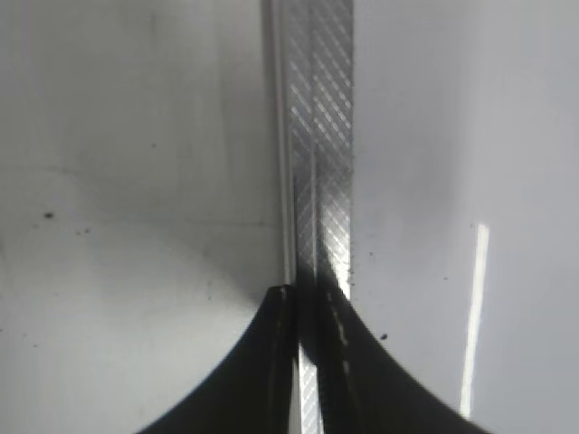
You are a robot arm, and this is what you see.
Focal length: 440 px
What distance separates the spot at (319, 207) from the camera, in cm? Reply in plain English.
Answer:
The spot at (319, 207) sits about 11.8 cm away.
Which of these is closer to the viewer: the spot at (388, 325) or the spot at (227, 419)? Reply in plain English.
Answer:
The closer one is the spot at (227, 419).
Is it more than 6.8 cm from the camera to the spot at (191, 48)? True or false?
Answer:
True.
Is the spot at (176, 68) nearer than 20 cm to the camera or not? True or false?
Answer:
True.
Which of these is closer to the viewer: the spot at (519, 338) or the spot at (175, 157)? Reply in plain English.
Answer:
The spot at (175, 157) sits closer.
